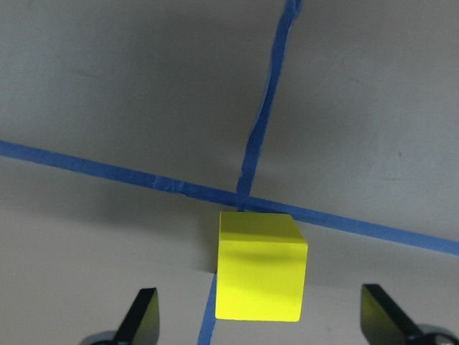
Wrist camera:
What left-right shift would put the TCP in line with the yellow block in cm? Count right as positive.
0.4
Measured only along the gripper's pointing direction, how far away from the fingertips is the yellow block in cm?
2.3
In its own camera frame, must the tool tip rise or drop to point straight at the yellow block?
up
